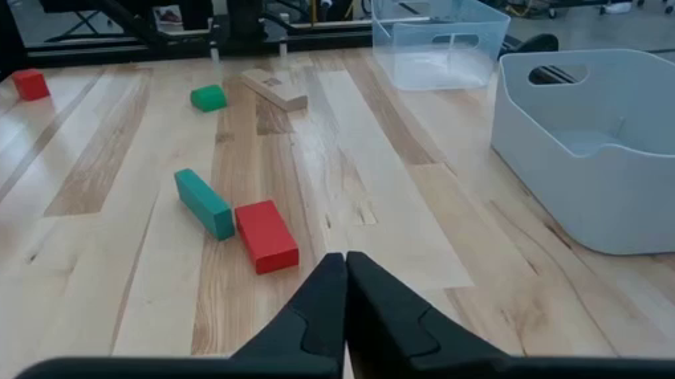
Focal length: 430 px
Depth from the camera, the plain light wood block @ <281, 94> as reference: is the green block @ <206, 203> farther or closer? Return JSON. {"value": "closer"}
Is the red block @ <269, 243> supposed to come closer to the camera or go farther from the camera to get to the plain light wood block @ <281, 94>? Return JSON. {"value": "farther"}
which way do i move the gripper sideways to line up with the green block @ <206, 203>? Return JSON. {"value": "left"}
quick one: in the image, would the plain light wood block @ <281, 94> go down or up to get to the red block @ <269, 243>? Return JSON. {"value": "down"}
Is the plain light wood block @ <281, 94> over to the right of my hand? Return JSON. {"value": false}
